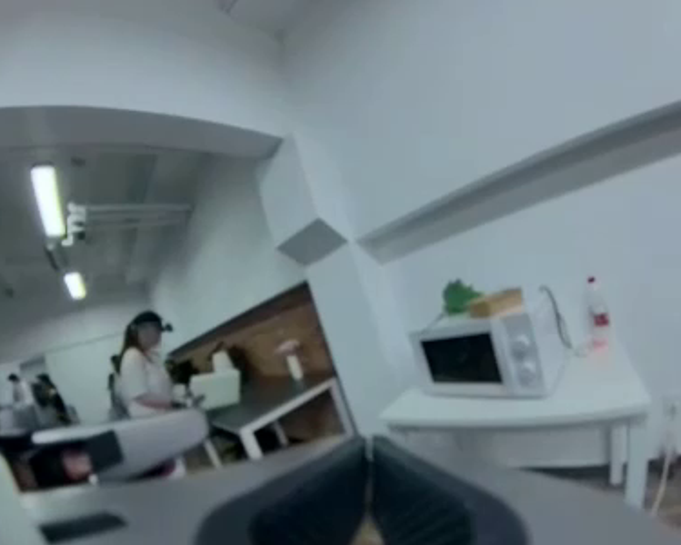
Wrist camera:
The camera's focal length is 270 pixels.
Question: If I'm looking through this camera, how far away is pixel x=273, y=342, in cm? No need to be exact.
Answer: Its depth is about 240 cm.

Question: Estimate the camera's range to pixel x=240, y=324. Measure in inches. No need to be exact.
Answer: Looks like 110 in.

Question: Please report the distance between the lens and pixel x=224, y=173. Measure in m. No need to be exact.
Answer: Roughly 2.42 m.

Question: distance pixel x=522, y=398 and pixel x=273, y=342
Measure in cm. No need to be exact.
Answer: It's about 213 cm.

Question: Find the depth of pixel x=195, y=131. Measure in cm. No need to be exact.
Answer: Estimated at 117 cm.

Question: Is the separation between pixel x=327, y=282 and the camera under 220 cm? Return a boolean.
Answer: True

